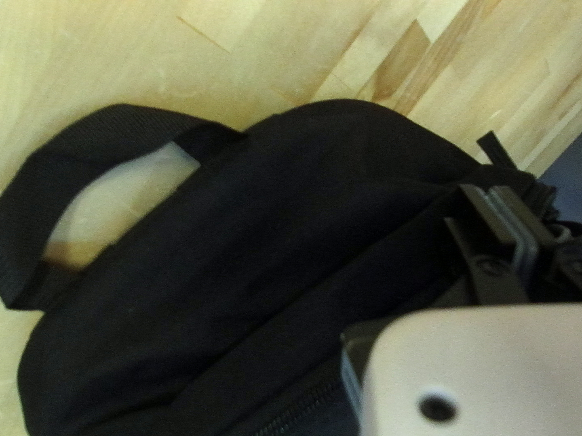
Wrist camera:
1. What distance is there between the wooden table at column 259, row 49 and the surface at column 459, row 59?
6.1 in
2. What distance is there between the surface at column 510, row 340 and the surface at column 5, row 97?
6.3 in
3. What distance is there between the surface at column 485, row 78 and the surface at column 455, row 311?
10.5 in
